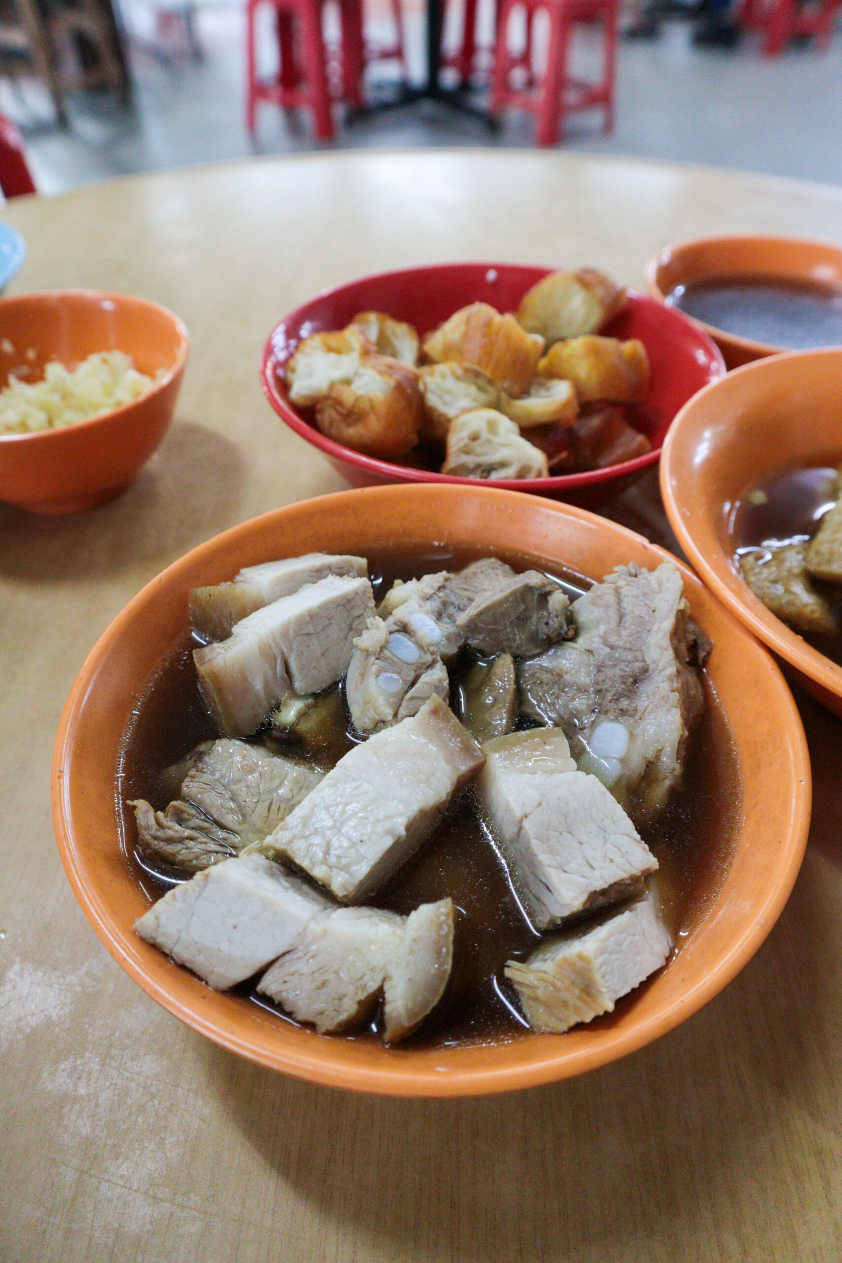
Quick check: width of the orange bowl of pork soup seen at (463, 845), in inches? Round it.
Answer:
roughly 7 inches
